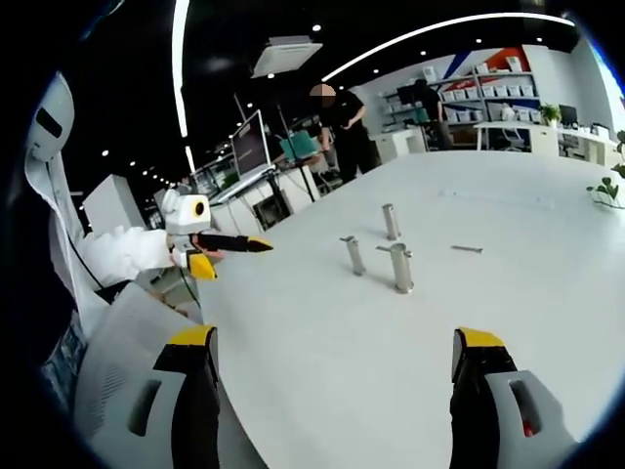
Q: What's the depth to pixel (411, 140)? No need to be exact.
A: ~3457 mm.
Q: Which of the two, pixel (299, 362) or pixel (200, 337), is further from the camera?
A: Pixel (299, 362).
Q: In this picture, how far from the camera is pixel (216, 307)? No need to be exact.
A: ~358 mm.
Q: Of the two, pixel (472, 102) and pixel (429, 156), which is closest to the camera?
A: Pixel (429, 156).
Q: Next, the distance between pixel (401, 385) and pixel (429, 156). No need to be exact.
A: ~983 mm.
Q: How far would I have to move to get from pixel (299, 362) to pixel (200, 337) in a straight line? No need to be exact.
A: ~155 mm.
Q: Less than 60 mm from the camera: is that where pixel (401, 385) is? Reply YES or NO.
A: NO.
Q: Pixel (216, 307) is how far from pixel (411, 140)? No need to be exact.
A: ~4172 mm.
